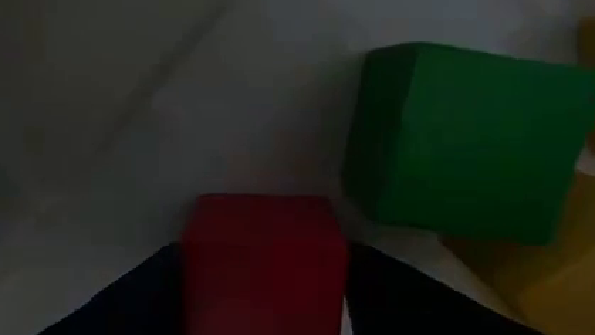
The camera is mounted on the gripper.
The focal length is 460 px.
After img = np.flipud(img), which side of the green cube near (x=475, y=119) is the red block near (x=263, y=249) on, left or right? Left.
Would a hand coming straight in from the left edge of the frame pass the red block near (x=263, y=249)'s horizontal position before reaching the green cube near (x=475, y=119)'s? Yes.
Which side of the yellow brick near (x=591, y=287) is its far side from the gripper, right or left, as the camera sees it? Right.
